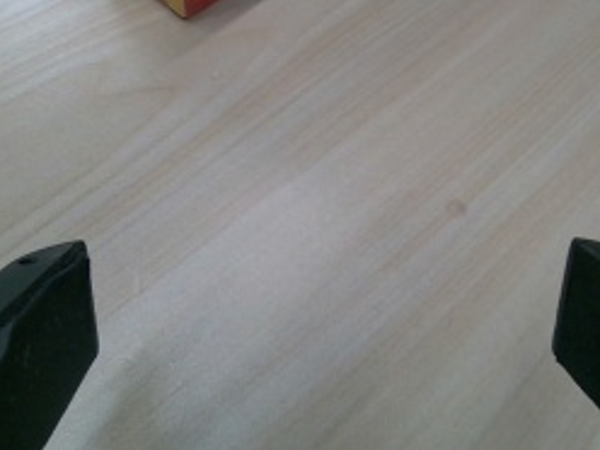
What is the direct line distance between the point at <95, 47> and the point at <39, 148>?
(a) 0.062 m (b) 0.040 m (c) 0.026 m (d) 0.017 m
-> b
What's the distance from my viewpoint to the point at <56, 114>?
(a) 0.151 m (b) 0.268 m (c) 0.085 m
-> a
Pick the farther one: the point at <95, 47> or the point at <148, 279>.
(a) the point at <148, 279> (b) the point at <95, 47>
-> b
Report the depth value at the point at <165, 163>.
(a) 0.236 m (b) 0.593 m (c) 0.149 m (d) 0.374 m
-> c
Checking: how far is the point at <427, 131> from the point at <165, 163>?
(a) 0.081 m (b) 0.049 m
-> a
